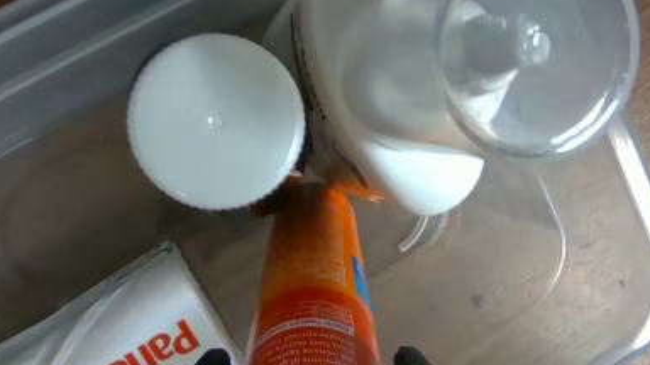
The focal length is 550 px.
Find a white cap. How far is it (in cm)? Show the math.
Position in the image: (217, 114)
Opposite edges: (127, 121), (303, 121)
Apparent size = 303 - 127 = 176 px
True size ≈ 2.9 cm
Depth = focal length × true size / apparent size = 550 × 2.9 / 176 = 9.1 cm
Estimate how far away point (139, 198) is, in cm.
20.3
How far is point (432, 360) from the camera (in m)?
0.233
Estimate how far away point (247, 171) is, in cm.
9.3
